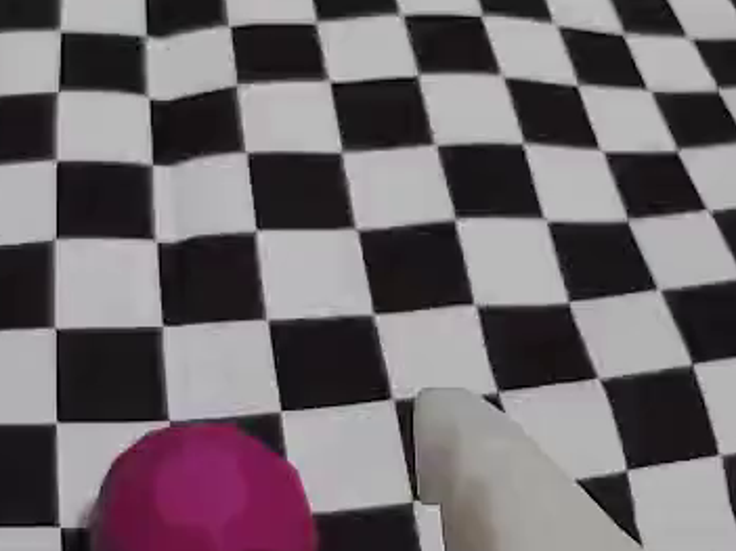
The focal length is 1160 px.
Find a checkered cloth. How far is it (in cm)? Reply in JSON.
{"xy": [34, 114], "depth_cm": 23.8}
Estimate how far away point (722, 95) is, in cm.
26.7
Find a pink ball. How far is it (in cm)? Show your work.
Pixel: (202, 518)
Edge pixels: (93, 543), (310, 520)
Size in pixels = √((310 − 93)² + (543 − 520)²) = 218 px
Physical size ≈ 3.1 cm
Distance from the camera = focal length × physical size / size in pixels = 1160 × 3.1 / 218 = 16.5 cm
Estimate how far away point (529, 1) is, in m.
0.277
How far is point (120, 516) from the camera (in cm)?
15.5
